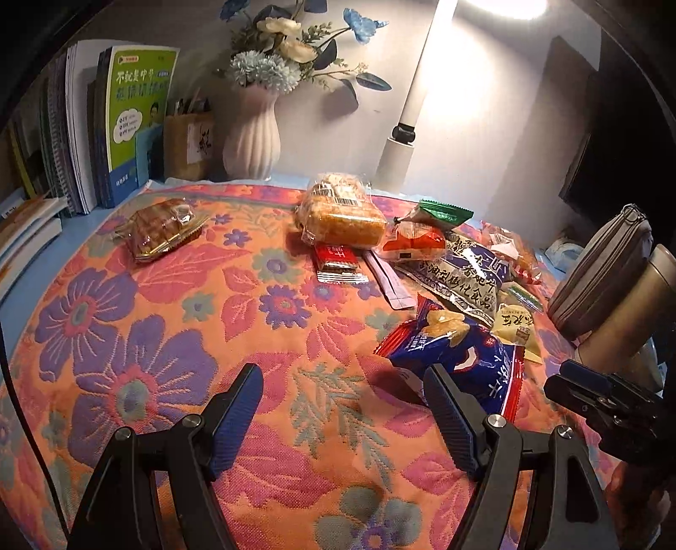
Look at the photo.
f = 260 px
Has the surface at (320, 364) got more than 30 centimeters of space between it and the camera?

nope

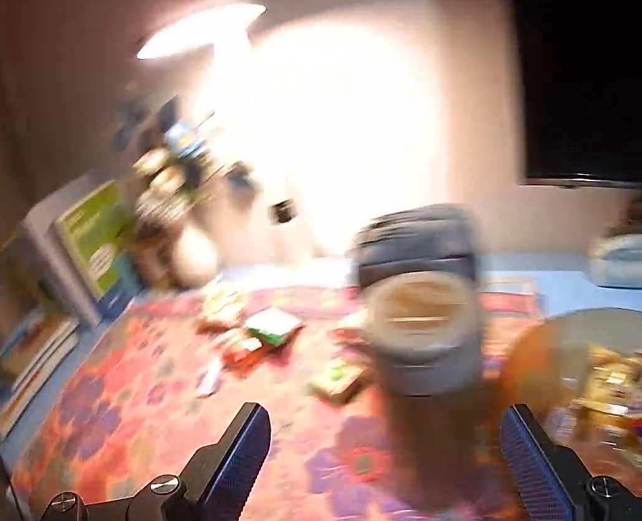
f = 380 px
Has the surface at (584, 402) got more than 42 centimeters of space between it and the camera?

nope

